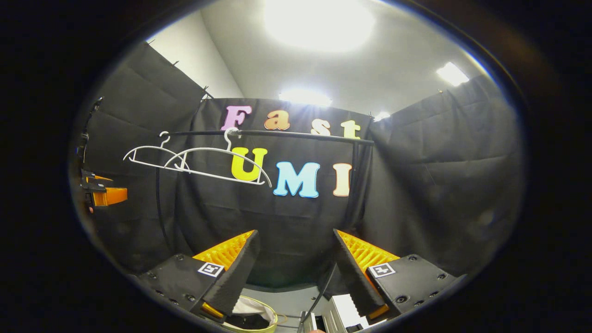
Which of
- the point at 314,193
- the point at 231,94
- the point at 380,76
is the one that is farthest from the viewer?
the point at 231,94

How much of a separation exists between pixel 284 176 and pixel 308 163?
214 mm

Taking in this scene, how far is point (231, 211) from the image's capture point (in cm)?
100.0

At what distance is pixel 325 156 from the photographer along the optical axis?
1154mm

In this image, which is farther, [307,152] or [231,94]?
[231,94]

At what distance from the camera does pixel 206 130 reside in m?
1.151

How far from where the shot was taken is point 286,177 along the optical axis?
3.626ft

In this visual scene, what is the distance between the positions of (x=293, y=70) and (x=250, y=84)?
3.190 feet

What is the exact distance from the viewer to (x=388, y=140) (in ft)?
3.071

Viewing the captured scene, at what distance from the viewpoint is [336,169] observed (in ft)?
3.621

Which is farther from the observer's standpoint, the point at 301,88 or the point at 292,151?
the point at 301,88

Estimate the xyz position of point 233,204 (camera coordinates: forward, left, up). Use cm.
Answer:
(101.9, 48.5, -29.3)

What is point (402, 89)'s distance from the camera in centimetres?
185.1

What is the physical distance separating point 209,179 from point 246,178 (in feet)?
1.044

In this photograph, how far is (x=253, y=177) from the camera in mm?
1100

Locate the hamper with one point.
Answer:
[252,317]

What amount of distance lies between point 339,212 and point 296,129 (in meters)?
0.847

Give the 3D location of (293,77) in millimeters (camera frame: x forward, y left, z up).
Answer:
(2213, 66, 1933)
